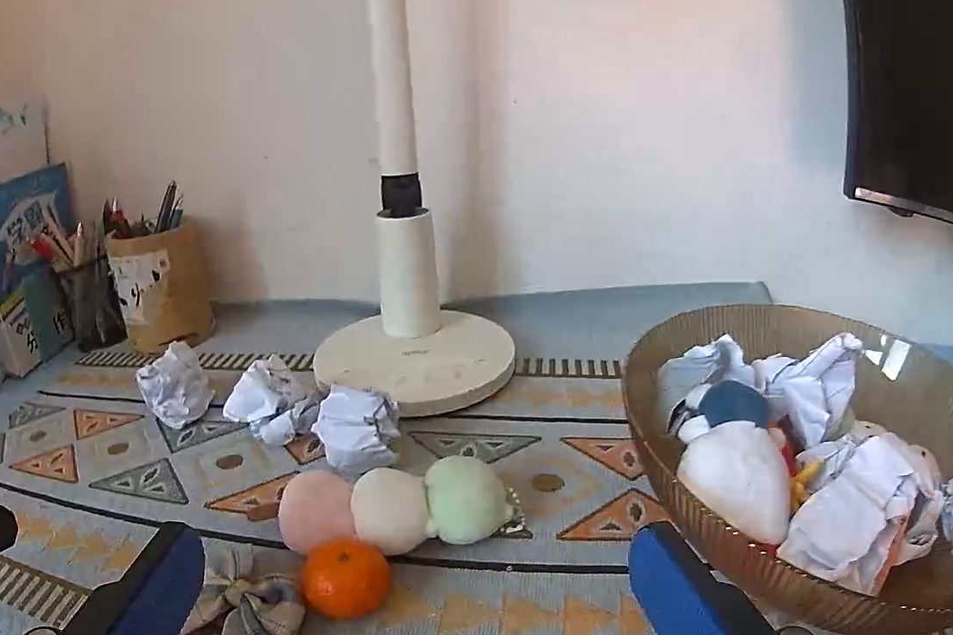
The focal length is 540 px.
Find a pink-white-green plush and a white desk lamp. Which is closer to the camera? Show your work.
Pink-white-green plush: pixel (312, 514), depth ≈ 25.1 cm
White desk lamp: pixel (433, 358), depth ≈ 40.5 cm
Comparison: 25.1 < 40.5
Closer to the camera: pink-white-green plush
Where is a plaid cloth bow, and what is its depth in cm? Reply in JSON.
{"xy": [264, 609], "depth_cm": 21.2}
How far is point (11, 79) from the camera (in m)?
0.456
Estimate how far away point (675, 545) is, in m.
0.094
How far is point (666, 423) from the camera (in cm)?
25.8
